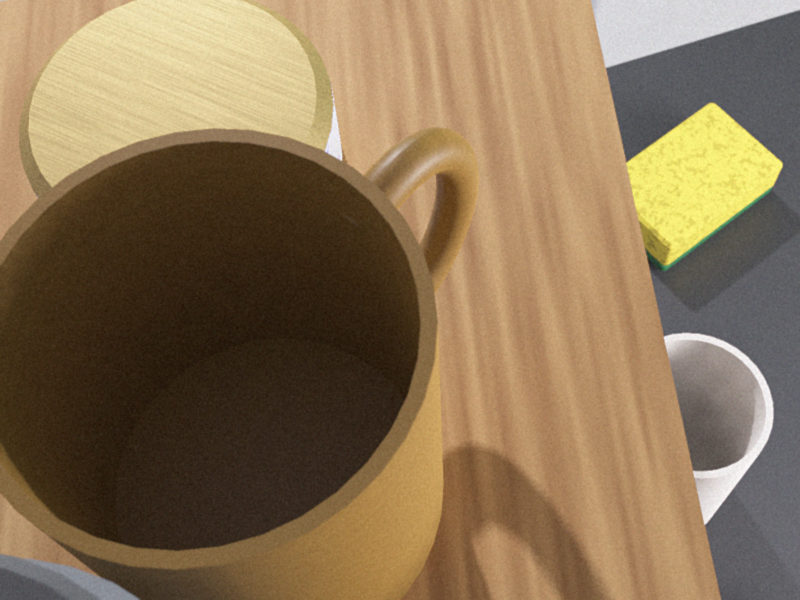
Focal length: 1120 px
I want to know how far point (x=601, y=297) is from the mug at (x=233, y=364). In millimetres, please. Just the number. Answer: 101
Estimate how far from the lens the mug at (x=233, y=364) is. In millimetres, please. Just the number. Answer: 297
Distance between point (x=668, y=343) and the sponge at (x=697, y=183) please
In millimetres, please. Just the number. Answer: 167
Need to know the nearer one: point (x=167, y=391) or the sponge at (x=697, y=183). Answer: point (x=167, y=391)
